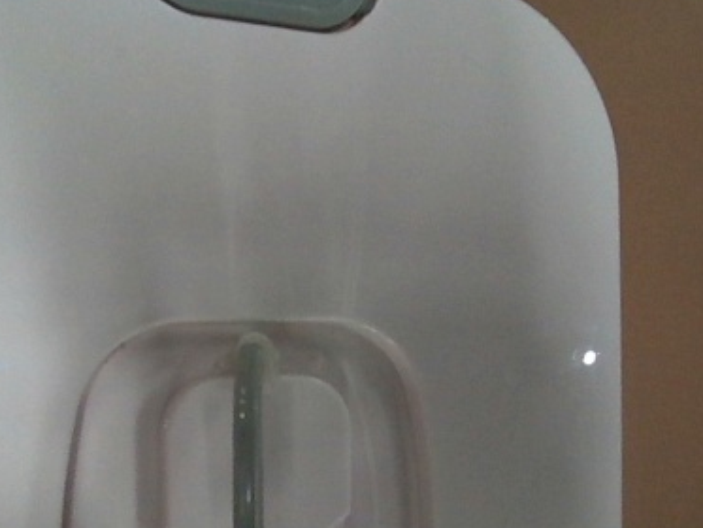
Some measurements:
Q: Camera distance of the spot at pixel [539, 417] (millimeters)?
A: roughly 212 millimeters
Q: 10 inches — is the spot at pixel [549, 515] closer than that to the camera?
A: yes
